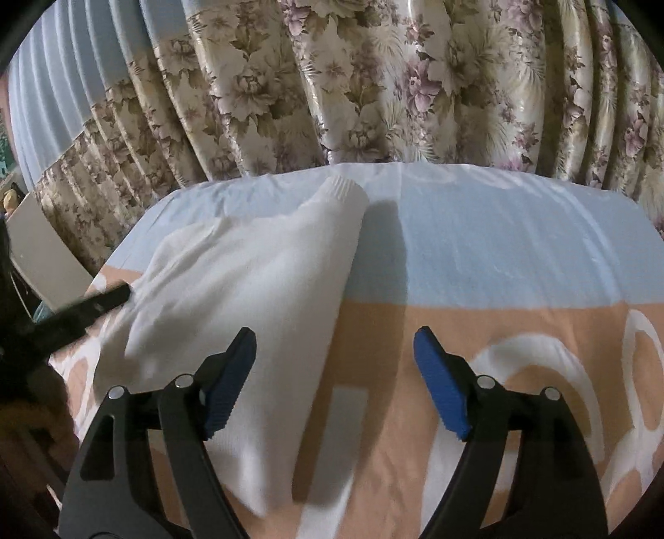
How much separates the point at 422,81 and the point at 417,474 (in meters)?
0.525

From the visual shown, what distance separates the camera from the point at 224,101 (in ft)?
1.488

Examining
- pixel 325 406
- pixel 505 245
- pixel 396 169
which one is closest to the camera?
pixel 325 406

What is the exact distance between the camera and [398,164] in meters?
0.356

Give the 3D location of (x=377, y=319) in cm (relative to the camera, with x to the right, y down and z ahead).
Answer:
(3.6, 4.2, 19.5)

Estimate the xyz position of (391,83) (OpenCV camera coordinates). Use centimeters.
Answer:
(13.0, -39.7, 44.4)

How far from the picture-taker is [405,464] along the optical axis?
4.61 inches

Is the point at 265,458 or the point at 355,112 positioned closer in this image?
the point at 265,458

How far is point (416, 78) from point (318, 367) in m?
0.475

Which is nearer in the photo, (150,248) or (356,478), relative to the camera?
(356,478)

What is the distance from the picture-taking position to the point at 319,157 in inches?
26.11

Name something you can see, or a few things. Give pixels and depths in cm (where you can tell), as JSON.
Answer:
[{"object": "table cloth", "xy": [498, 256], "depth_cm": 20.3}, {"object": "ribbed cuff", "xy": [347, 188], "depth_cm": 27.1}, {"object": "pale flat board", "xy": [46, 253]}, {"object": "floral curtain", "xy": [373, 83], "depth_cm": 47.1}]

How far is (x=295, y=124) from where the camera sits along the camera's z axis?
592 mm

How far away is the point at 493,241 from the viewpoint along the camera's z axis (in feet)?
0.709

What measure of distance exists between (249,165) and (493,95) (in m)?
0.597

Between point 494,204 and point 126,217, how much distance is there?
1557 millimetres

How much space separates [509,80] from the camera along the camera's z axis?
30.2cm

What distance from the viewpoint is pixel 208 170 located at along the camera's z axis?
2.146 ft
